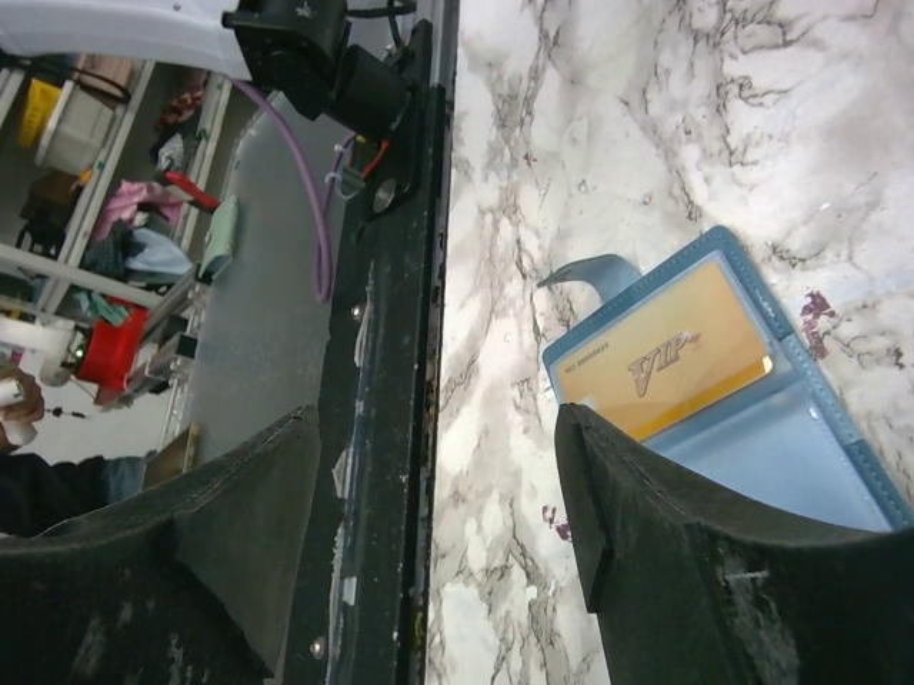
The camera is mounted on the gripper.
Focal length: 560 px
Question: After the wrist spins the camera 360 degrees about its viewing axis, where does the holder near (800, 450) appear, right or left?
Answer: Right.

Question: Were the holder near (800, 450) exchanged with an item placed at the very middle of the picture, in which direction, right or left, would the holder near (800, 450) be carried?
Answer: Left.

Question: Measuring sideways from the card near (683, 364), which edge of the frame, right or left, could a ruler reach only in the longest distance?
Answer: Left.

